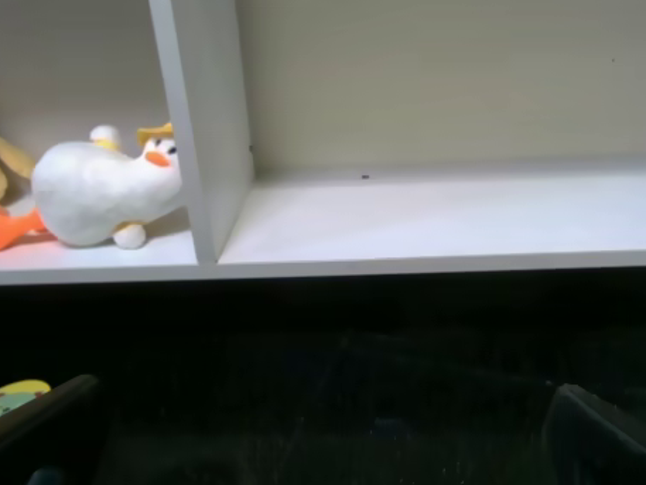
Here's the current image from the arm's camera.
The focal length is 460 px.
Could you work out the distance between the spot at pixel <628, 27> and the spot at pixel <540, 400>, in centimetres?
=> 34.9 cm or so.
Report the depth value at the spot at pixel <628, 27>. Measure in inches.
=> That's 16.5 in.
